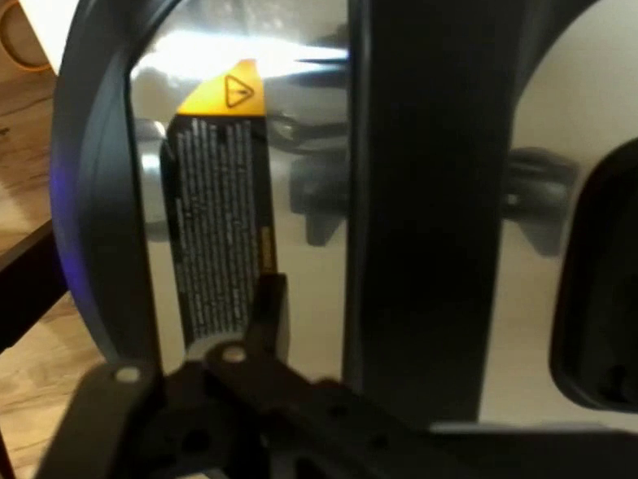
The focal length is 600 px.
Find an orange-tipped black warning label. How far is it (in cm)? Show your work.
Location: (213, 148)
Endpoints: (166, 206), (271, 198)
Span in pixels = √((271 - 166)² + (206 - 198)²) = 105 px
True span ≈ 3.4 cm
Depth = focal length · true span / span in pixels = 600 · 3.4 / 105 = 19.4 cm
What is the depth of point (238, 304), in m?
0.199
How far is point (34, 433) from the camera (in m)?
1.630
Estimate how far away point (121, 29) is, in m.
0.168
